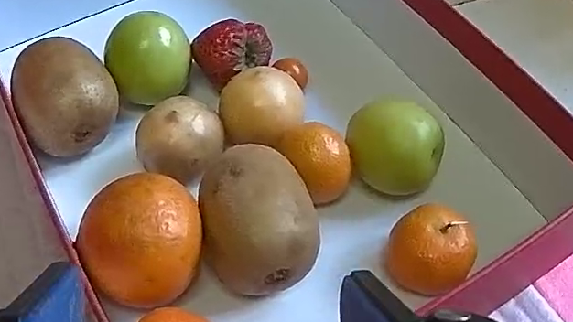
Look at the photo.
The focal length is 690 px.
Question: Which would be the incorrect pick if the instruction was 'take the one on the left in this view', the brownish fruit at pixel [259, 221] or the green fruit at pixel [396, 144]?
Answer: The green fruit.

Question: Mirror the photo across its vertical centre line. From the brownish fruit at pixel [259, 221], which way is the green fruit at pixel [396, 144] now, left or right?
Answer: Left.

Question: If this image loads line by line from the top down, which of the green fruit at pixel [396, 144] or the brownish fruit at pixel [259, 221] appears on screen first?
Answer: The green fruit.

